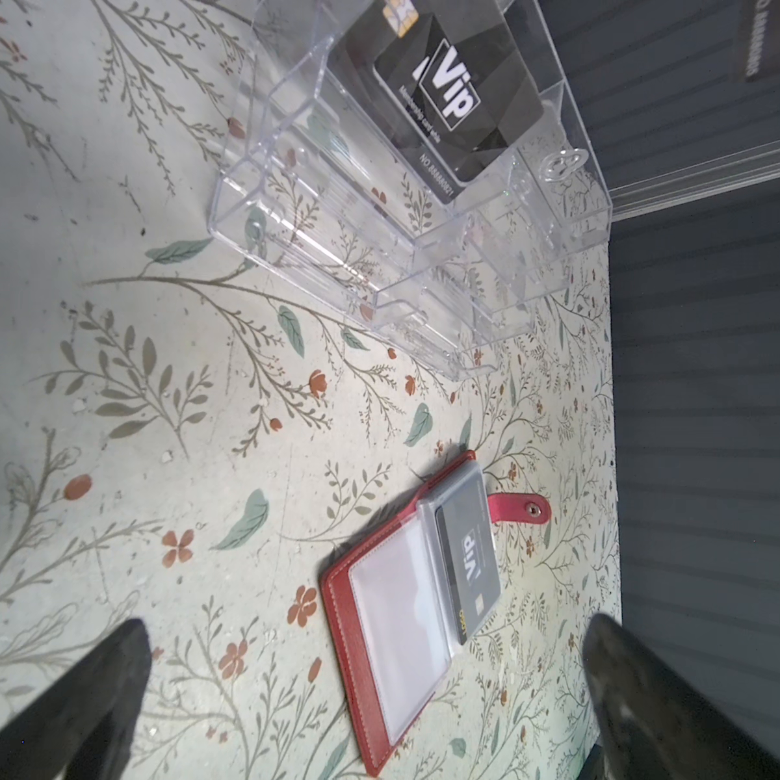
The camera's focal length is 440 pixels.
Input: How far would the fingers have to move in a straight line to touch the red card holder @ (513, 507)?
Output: 9.9 inches.
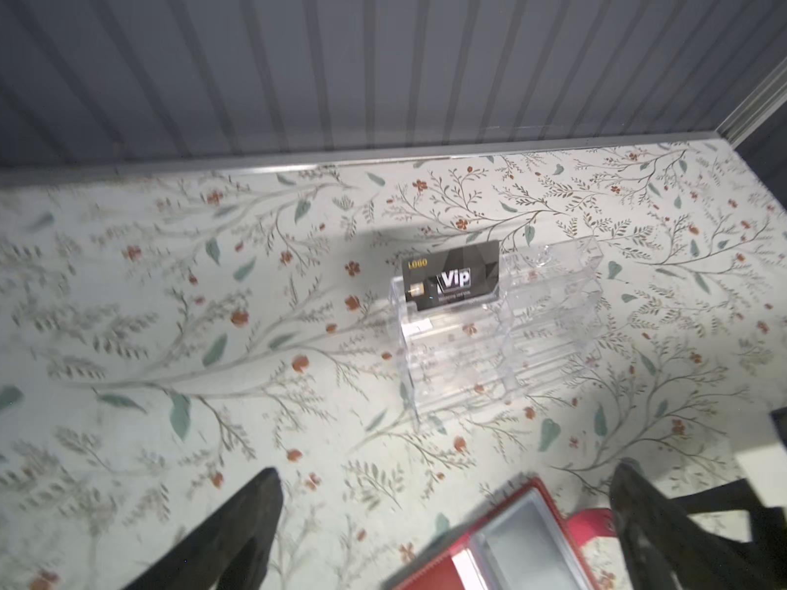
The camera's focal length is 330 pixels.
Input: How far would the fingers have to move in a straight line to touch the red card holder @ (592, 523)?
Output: 10.7 inches.
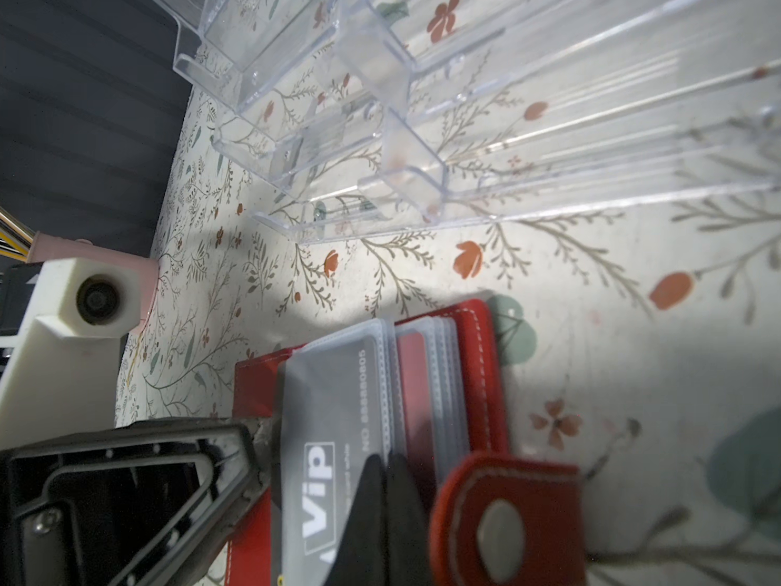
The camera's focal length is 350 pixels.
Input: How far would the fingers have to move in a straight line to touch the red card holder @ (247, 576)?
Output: 3.3 inches.
